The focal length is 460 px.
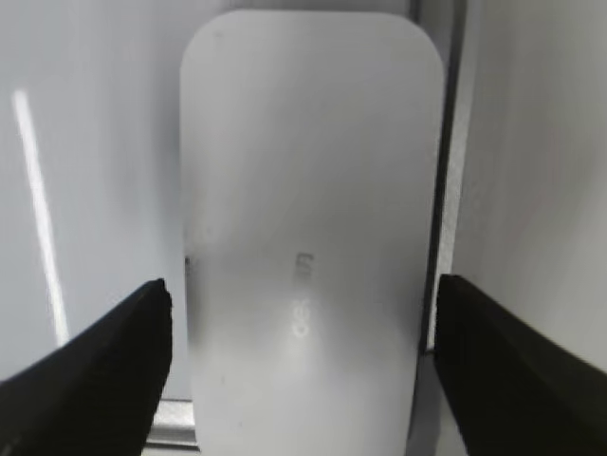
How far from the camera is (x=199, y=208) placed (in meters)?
0.118

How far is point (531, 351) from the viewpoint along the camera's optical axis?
8.1cm

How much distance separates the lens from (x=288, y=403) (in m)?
0.130

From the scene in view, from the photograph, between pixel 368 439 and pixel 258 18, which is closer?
pixel 258 18

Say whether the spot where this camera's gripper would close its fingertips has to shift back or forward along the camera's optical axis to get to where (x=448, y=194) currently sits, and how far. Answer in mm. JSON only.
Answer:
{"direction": "forward", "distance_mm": 20}

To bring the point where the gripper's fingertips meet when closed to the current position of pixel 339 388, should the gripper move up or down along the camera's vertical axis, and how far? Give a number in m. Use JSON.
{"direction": "down", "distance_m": 0.023}

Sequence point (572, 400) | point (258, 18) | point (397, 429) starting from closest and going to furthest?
point (572, 400)
point (258, 18)
point (397, 429)

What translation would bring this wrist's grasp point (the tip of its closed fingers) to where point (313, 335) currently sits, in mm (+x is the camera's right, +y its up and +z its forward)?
(3, -8, 2)

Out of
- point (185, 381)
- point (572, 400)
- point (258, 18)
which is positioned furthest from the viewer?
point (185, 381)

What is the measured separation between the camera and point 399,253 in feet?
0.384

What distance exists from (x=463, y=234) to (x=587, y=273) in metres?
0.042

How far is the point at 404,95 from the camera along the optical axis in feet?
0.361

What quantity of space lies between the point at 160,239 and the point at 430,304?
0.089 m

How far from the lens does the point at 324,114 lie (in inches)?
4.36

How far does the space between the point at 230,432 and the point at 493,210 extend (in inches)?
4.08

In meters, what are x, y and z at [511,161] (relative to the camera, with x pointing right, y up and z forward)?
(0.063, 0.015, 0.143)

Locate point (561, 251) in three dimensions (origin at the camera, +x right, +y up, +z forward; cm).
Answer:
(8.1, -1.3, 15.0)

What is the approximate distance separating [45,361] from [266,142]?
0.064 meters

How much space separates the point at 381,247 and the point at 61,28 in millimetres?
111

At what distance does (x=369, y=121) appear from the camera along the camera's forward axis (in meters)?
0.111

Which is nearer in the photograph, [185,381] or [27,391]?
[27,391]

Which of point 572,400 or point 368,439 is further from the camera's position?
point 368,439

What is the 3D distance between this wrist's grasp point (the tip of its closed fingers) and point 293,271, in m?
0.010

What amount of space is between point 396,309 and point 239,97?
6.6cm

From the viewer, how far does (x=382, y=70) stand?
0.109 meters

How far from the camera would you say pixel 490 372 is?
0.087 metres

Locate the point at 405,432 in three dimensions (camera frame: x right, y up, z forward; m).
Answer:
(0.028, -0.062, 0.132)
